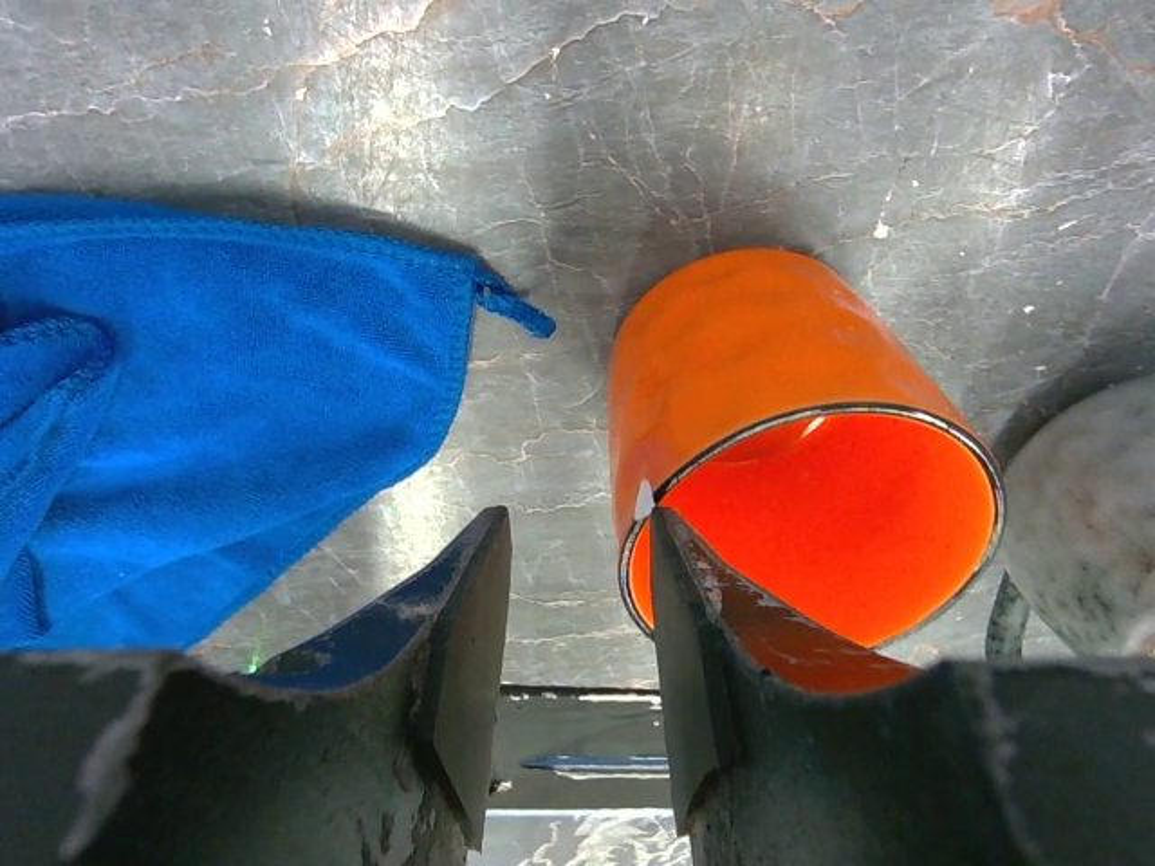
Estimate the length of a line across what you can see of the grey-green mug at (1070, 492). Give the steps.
Real span ~ 7.6 cm
Edges: (1070, 408), (1070, 646)
Apparent span = 646 - 408 = 238 px
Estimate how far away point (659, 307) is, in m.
0.192
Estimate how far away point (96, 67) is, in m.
0.166
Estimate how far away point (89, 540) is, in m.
0.243
